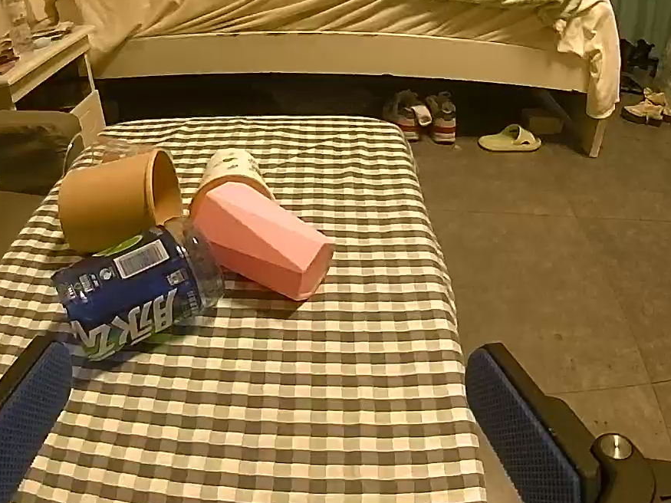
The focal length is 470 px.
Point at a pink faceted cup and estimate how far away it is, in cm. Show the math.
Location: (264, 240)
Endpoints: (199, 205), (324, 276)
Size in pixels = sqrt((324 - 199)^2 + (276 - 205)^2) = 144 px
True size: about 10.7 cm
Depth = focal length * true size / size in pixels = 470 * 10.7 / 144 = 34.9 cm
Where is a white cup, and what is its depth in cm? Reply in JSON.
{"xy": [230, 167], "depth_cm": 39.2}
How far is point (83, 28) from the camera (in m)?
1.35
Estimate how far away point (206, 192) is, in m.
0.37
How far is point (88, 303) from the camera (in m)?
0.28
